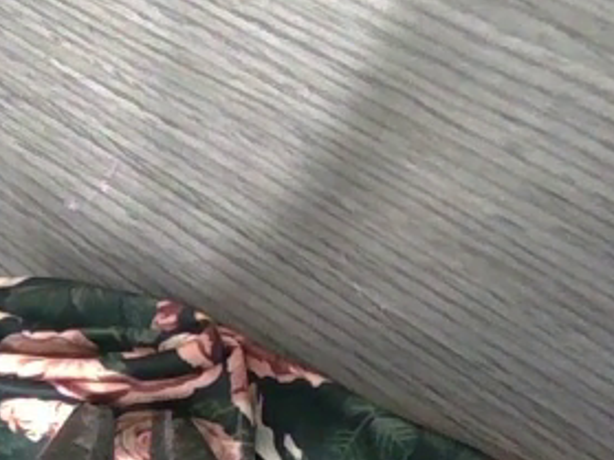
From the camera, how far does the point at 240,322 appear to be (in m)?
0.150

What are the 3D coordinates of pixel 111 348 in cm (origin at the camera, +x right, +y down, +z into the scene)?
(-3.0, 1.8, 14.2)

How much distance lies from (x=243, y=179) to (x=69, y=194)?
3.7 cm

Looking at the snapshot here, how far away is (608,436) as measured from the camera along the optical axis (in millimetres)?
125

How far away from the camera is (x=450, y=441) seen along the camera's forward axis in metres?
0.131

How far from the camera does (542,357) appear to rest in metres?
0.125

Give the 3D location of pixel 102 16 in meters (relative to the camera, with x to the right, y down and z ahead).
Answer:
(-0.031, -0.032, 0.142)

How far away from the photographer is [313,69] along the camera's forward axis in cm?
12.7

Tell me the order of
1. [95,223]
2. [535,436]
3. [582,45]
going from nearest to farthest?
[582,45] → [535,436] → [95,223]

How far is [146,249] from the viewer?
0.155 m

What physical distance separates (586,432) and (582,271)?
0.022 metres

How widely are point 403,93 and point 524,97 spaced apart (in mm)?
15

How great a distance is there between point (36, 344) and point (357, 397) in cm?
4.9

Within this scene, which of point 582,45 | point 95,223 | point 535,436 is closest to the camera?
point 582,45

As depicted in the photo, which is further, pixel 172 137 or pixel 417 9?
pixel 172 137

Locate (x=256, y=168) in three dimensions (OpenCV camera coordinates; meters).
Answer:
(-0.008, -0.009, 0.137)

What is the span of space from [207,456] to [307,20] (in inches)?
2.23

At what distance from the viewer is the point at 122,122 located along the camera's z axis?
14.7 cm

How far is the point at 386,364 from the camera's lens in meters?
0.138

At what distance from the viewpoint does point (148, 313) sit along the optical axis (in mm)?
150

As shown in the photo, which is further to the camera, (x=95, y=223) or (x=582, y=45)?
(x=95, y=223)

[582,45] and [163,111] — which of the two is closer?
[582,45]

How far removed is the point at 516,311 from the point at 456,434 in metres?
0.022
